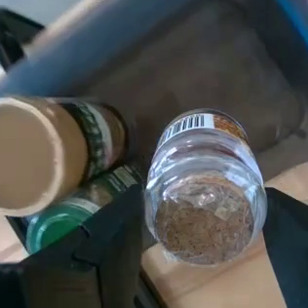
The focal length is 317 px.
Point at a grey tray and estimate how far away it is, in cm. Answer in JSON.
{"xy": [220, 73], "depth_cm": 24.0}
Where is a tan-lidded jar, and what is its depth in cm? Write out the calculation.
Pixel: (31, 156)
Edge pixels: (15, 97), (69, 194)
Size in pixels = √((69 − 15)² + (194 − 97)²) = 111 px
Physical size ≈ 5.6 cm
Distance from the camera = focal length × physical size / size in pixels = 317 × 5.6 / 111 = 16.0 cm
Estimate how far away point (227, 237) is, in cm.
9.1
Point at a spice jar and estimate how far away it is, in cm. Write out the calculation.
Pixel: (208, 195)
Edge pixels: (145, 187), (263, 187)
Size in pixels = 263 − 145 = 118 px
Physical size ≈ 3.5 cm
Distance from the camera = focal length × physical size / size in pixels = 317 × 3.5 / 118 = 9.4 cm
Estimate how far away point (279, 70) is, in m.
0.23
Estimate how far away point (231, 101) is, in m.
0.24
